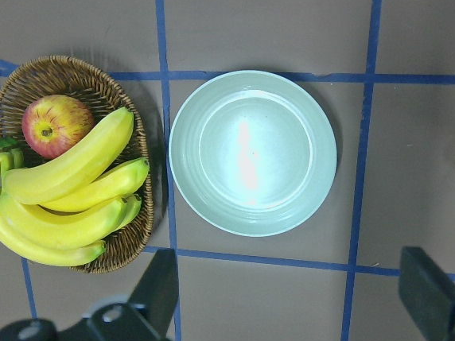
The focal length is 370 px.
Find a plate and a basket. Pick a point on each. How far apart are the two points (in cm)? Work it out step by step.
Plate: at (253, 154), depth ≈ 44.8 cm
Basket: at (50, 75), depth ≈ 44.5 cm
Gap across the image ≈ 26.1 cm
Depth gap = 44.8 − 44.5 = 0.3 cm
Straight-line distance = √(gap across the image² + depth gap²) = √(26.1² + 0.3²) = 26.1 cm
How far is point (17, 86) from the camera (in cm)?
44.6
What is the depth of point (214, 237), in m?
0.49
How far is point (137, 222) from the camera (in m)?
0.47
